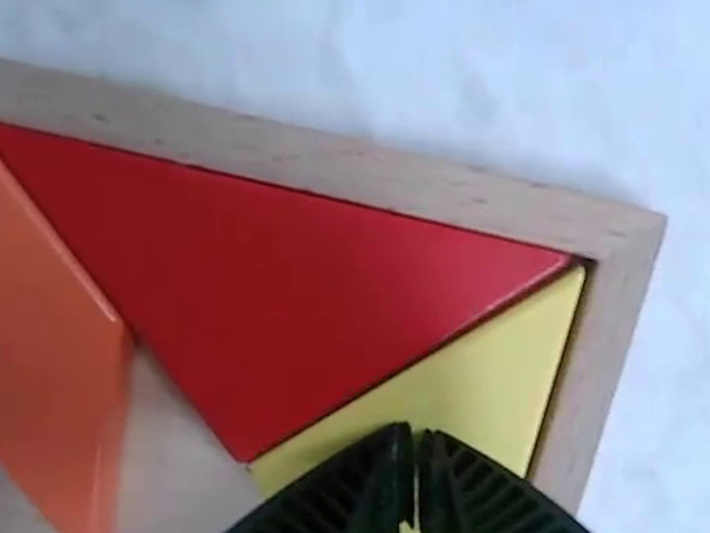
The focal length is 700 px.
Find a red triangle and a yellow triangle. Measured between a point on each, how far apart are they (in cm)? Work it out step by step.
Red triangle: pixel (278, 302), depth ≈ 11.4 cm
Yellow triangle: pixel (482, 389), depth ≈ 11.8 cm
Offset in the image plane ≈ 3.6 cm
Depth offset = 11.8 - 11.4 = 0.4 cm
Straight-line distance = √(offset in the image plane² + depth offset²) = √(3.6² + 0.4²) = 3.6 cm
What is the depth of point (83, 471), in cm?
12.2
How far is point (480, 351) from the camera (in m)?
0.116
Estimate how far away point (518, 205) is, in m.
0.110
